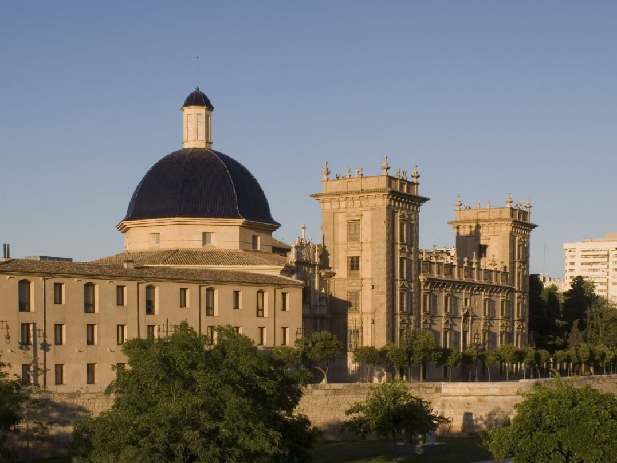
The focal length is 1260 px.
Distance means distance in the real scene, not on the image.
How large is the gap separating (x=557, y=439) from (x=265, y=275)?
27179 mm

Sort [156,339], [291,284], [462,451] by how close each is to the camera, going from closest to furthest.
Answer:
[156,339] < [462,451] < [291,284]

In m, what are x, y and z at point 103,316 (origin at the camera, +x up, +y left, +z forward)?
(-3.78, 9.17, 56.40)

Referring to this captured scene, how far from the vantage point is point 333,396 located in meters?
57.4

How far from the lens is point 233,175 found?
75.2 m

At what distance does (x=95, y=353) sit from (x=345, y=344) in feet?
74.3

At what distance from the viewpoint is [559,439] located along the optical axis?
136 ft

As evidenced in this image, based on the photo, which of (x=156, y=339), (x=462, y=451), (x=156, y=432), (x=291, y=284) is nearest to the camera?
(x=156, y=432)

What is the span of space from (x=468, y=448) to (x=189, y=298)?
14985 millimetres

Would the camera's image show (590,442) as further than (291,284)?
No

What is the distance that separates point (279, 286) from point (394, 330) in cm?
1365

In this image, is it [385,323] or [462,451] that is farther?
[385,323]

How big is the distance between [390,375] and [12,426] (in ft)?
105

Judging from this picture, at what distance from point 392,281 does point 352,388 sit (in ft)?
62.7

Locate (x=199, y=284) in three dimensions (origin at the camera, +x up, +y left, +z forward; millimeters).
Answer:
(-2551, 5268, 60749)

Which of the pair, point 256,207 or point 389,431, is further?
point 256,207

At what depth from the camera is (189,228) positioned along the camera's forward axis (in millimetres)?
72873

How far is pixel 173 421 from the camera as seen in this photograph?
39.4 metres

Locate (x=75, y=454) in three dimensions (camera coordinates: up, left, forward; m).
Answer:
(-7.87, 8.22, 44.59)

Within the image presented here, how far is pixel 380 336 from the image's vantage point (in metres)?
74.9

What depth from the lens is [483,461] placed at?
51.2 m

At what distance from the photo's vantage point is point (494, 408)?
203 feet

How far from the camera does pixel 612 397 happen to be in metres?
43.7
